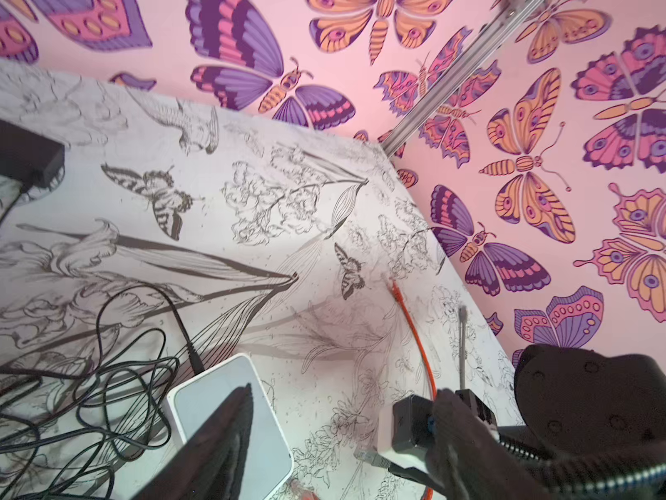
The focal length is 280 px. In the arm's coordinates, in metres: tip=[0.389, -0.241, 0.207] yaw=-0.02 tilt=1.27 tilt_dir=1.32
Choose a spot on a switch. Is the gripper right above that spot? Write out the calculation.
Switch: at (262, 416)
Where the gripper would land: (183, 467)
Error right in the picture ≈ 0.046 m
Error up in the picture ≈ 0.033 m
Picture right, in the arm's axes = (cos(yaw), sin(yaw)) = (cos(-0.02), sin(-0.02)) = (1.000, -0.020)
Picture up, in the arm's axes = (-sin(yaw), cos(yaw)) = (0.020, 1.000)
Move = error right × picture right + error up × picture up = 0.046 × (1.000, -0.020) + 0.033 × (0.020, 1.000) = (0.047, 0.032) m
Target = tip + move = (0.389, -0.241) + (0.047, 0.032) = (0.436, -0.209) m
Distance to move = √(0.047² + 0.032²) = 0.057 m
Lined up (within 0.02 m)? 0.057 ≥ 0.02, so no
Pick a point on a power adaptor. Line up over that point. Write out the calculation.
Power adaptor: at (11, 151)
Where the gripper would land: (183, 467)
Error right in the picture ≈ -0.194 m
Error up in the picture ≈ 0.172 m
Picture right, in the arm's axes = (cos(yaw), sin(yaw)) = (cos(-0.02), sin(-0.02)) = (1.000, -0.020)
Picture up, in the arm's axes = (-sin(yaw), cos(yaw)) = (0.020, 1.000)
Move = error right × picture right + error up × picture up = -0.194 × (1.000, -0.020) + 0.172 × (0.020, 1.000) = (-0.191, 0.176) m
Target = tip + move = (0.389, -0.241) + (-0.191, 0.176) = (0.198, -0.065) m
Distance to move = √((-0.191)² + 0.176²) = 0.260 m
Already lined up (within 0.02 m)? 0.260 ≥ 0.02, so no
